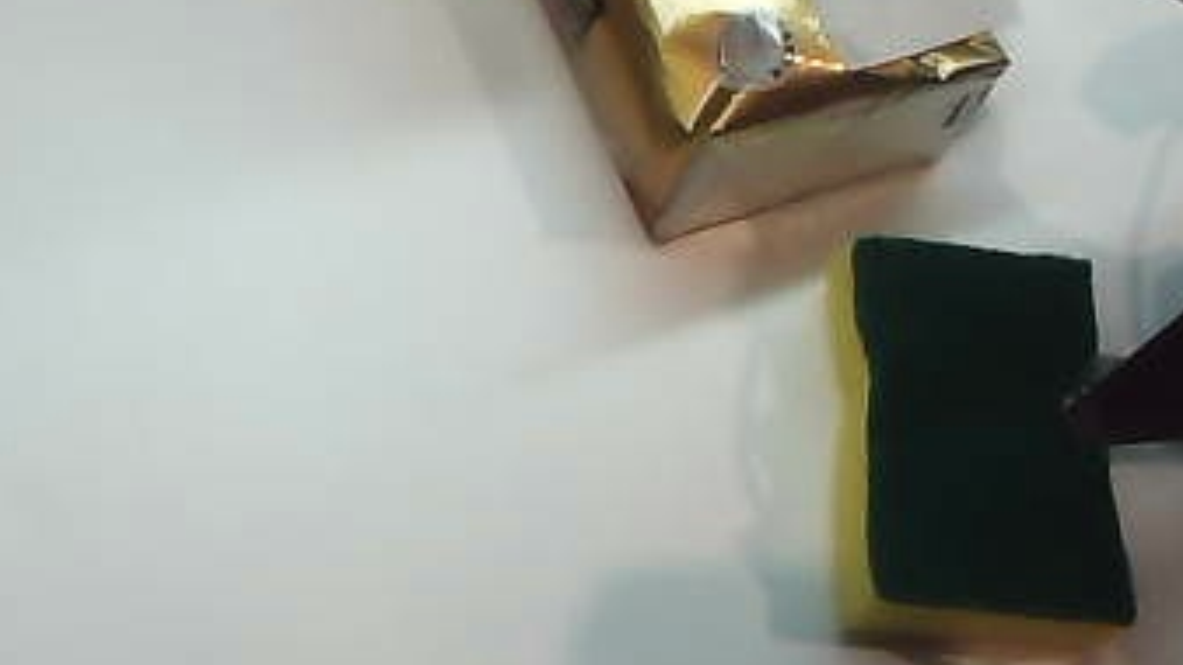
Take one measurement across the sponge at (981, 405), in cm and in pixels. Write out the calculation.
Actual size ~ 10.7 cm
Edge pixels: (980, 248), (985, 647)
Size in pixels = sqrt((985 - 980)**2 + (647 - 248)**2) = 399 px
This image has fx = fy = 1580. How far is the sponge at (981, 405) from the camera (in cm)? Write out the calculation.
Distance from the camera = focal length * actual size / size in pixels = 1580 * 10.7 / 399 = 42.4 cm
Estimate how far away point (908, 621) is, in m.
0.404
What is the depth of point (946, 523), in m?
0.403
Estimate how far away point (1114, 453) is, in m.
0.455
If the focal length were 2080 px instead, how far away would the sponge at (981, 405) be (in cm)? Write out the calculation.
Distance from the camera = focal length * actual size / size in pixels = 2080 * 10.7 / 399 = 55.8 cm
